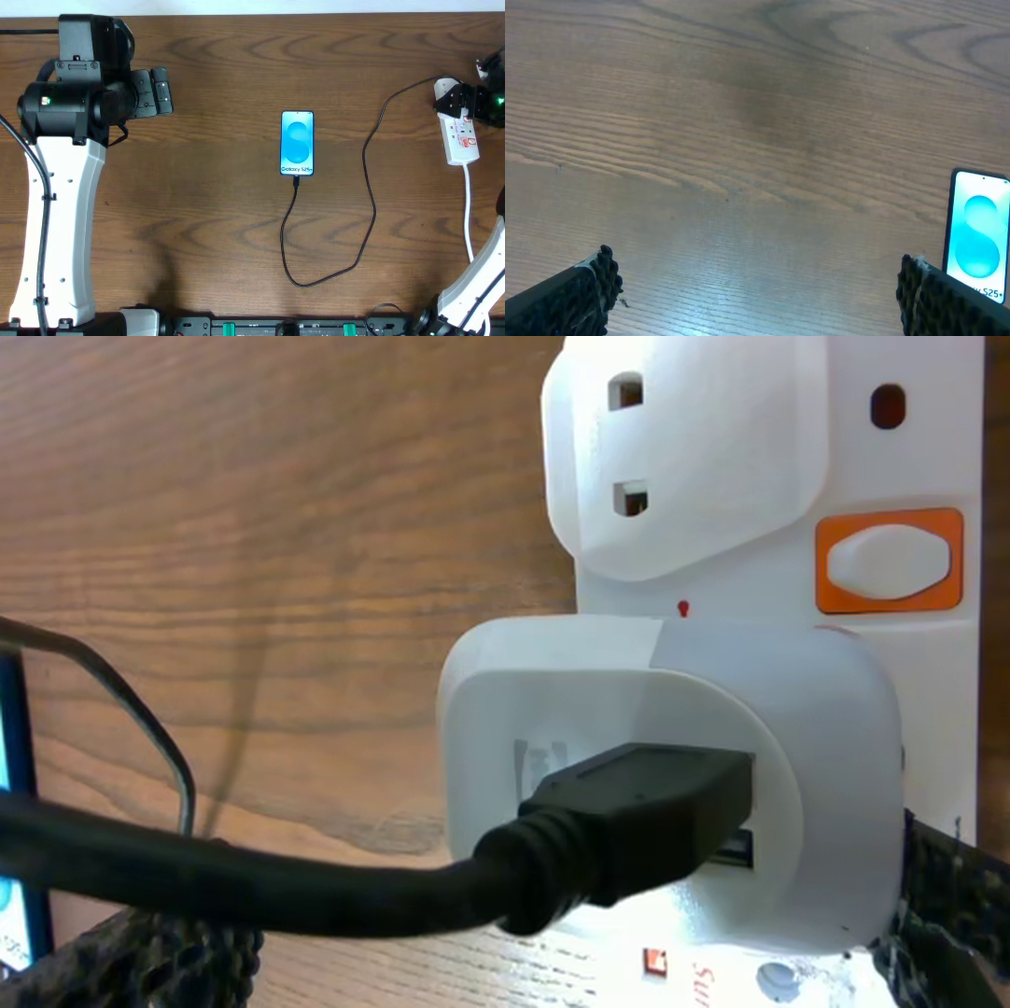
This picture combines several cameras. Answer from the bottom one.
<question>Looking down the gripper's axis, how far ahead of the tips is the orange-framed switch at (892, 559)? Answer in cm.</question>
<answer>2.1</answer>
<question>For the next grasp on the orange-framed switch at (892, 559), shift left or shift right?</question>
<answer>right</answer>
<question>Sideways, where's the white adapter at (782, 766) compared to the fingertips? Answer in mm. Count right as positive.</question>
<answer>30</answer>
